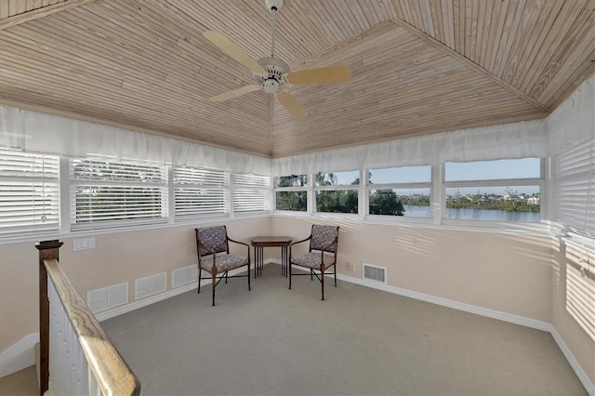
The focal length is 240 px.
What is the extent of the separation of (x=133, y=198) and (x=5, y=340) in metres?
1.70

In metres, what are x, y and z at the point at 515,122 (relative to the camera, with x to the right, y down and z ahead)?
(2.45, -0.85, 2.73)

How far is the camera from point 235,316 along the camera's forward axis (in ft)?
9.45

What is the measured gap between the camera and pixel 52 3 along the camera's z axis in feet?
5.48

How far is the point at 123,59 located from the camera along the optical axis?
7.54ft

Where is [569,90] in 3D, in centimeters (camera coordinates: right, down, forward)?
(231, -91, 206)

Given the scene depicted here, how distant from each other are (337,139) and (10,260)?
4056mm

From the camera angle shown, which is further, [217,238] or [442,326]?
[217,238]

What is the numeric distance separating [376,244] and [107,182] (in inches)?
147

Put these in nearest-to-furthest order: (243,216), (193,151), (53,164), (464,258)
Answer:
(53,164), (464,258), (193,151), (243,216)

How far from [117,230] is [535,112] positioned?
4.95 meters

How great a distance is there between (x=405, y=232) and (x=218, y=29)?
3.33m

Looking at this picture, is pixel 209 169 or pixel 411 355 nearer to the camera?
pixel 411 355

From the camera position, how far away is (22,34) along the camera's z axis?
1.85 meters

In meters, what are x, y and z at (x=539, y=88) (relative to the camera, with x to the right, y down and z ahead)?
(2.21, -1.00, 2.21)

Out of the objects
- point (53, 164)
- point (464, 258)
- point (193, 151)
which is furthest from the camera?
point (193, 151)

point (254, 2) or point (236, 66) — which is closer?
point (254, 2)

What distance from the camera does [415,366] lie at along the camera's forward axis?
6.79 feet

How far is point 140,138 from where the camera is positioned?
307 centimetres

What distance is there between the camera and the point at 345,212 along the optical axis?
4.31 m

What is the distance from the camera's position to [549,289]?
2592mm

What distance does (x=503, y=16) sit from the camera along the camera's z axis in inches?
62.4

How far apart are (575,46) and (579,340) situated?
2.23 m
